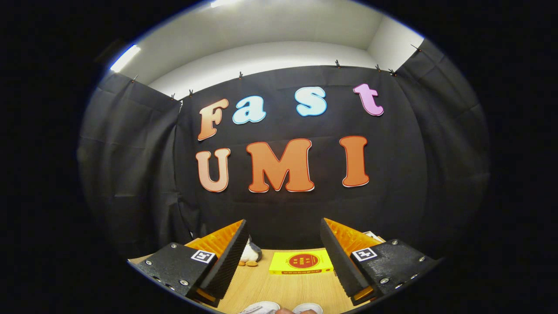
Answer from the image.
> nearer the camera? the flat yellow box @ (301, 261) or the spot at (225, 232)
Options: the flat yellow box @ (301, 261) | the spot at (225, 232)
the spot at (225, 232)
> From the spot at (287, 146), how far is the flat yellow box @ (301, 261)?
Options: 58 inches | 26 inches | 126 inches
26 inches
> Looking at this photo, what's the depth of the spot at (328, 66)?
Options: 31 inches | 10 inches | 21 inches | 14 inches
31 inches
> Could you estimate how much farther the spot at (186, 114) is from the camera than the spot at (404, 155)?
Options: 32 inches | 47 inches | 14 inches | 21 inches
14 inches
